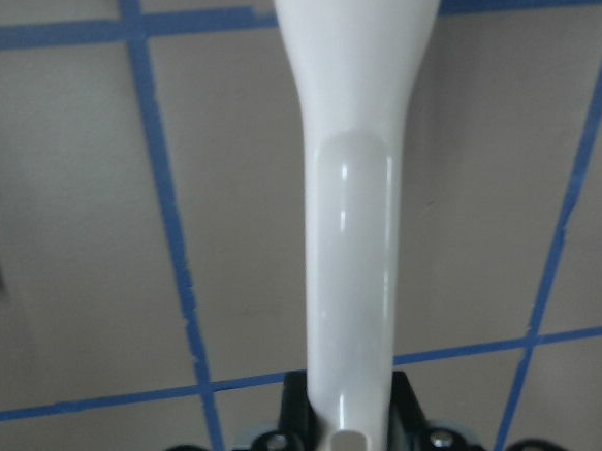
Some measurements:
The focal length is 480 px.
(1) Say whether the spot at pixel (x=161, y=8) sits closer to the lens than the cream plastic handle near (x=348, y=239) does. Answer yes or no.
Solution: No.
(2) Give me the range from the camera to the brown table near (x=70, y=239). A rough figure will do.
Solution: Around 0.27m.
(3) distance the cream plastic handle near (x=348, y=239) and the spot at pixel (x=260, y=234)
A rough figure will do.
Solution: Close to 0.16m.
(4) How far from the camera would you say the spot at pixel (x=177, y=55) is? A rough figure will do.
Solution: Looks like 0.23m.
(5) Tell me the distance from the camera to the spot at pixel (x=260, y=234). A rough figure will do.
Solution: 0.28m.
(6) Can you tell how far the spot at pixel (x=50, y=412) is from the camera? A rough figure will do.
Solution: It's 0.34m away.
(7) Quick sanity check: the spot at pixel (x=506, y=164) more than 0.22m out from the camera? Answer yes or no.
Solution: Yes.
